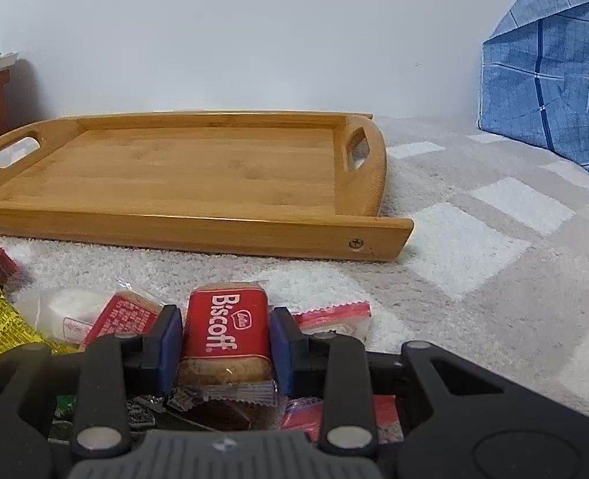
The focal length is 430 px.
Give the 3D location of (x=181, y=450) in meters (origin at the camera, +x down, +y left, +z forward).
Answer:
(0.031, 0.015, 0.055)

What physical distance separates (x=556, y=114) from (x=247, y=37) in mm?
484

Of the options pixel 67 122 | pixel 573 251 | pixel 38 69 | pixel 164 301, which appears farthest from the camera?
pixel 38 69

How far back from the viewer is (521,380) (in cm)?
17.8

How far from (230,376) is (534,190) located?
1.181 ft

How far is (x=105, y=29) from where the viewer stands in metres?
0.617

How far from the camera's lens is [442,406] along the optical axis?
6.9 cm

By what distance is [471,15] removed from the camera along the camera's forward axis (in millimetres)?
587

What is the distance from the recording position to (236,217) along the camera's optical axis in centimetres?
24.2

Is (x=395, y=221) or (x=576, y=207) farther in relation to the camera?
(x=576, y=207)

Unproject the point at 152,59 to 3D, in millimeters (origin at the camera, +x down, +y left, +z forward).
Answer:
(-302, 231, 645)

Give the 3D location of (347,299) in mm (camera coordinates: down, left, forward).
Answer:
(31, -28, 226)

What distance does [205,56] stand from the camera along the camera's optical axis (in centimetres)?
64.2

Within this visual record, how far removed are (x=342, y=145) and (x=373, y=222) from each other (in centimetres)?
16.7

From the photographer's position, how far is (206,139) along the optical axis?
427 millimetres

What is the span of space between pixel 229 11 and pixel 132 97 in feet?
0.750

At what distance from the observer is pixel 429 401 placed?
7.1cm

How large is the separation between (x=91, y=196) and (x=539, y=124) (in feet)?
1.856

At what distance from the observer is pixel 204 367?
0.420 feet

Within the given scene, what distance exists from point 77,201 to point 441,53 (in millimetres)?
588

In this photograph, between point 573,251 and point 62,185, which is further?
point 62,185

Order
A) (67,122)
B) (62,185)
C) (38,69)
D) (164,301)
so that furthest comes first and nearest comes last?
(38,69) > (67,122) > (62,185) > (164,301)

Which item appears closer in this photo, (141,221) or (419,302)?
(419,302)
